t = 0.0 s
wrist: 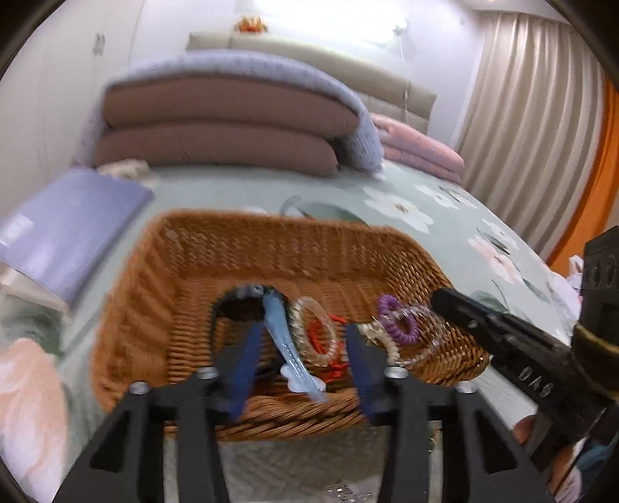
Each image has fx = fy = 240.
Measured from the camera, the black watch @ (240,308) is 15.4 cm away.
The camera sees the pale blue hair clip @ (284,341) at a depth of 14.2 cm.
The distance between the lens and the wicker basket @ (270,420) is 9.3 cm.
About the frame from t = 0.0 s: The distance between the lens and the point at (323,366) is 16.0 cm.
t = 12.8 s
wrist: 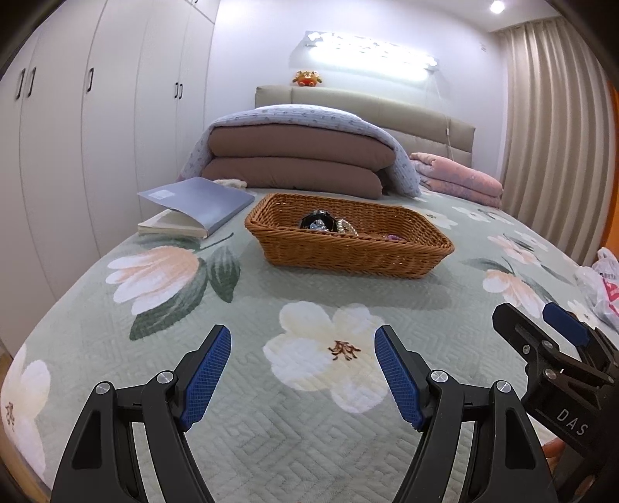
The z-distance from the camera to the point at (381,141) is 70.8 cm.
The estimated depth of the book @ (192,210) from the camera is 39.6 cm.
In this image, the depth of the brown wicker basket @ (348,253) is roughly 29.7 cm.
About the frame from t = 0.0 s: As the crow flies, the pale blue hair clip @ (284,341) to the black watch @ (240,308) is 3.8 cm.
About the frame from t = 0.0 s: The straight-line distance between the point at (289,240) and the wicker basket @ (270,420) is 17.2 cm.
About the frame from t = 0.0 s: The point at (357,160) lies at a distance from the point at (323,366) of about 63.7 cm.
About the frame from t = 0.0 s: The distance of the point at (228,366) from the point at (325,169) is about 55.7 cm.
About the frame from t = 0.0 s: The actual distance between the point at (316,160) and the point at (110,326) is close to 54.4 cm.
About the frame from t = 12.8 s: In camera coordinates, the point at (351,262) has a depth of 31.1 cm.
